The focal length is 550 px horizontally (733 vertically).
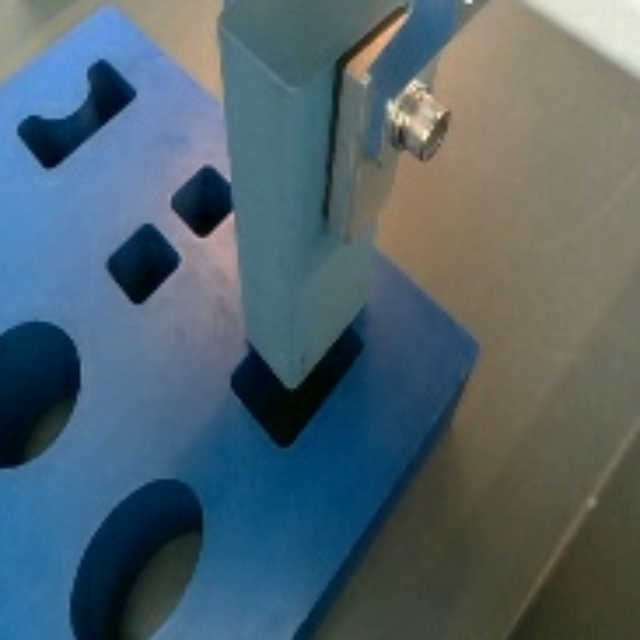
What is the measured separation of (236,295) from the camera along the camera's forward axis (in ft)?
0.67

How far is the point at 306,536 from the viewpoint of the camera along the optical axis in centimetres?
17.2

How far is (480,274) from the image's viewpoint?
271mm

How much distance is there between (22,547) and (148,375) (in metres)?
0.06

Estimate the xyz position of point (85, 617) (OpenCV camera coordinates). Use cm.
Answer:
(-7.4, 7.1, 17.2)

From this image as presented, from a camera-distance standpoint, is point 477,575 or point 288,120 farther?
point 477,575

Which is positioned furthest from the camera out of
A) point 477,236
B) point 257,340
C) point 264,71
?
point 477,236

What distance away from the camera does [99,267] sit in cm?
20.9

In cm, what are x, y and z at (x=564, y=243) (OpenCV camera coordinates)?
(12.1, -2.9, 27.9)

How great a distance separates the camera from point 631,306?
266 millimetres

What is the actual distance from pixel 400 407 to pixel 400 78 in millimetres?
95

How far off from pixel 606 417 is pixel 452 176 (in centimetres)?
11.4

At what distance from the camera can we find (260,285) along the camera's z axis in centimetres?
16.7

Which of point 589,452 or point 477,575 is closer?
point 477,575

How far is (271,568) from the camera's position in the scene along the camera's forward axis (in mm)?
168

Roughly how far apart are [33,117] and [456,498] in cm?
22.6

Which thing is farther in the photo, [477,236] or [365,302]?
[477,236]

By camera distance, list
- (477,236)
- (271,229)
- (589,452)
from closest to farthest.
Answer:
(271,229), (589,452), (477,236)

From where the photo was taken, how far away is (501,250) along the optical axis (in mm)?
277

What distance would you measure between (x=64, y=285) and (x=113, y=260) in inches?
0.78

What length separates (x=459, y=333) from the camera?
201 millimetres

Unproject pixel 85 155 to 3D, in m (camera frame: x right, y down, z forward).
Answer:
(-0.104, -0.054, 0.232)

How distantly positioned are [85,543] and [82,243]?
91 millimetres
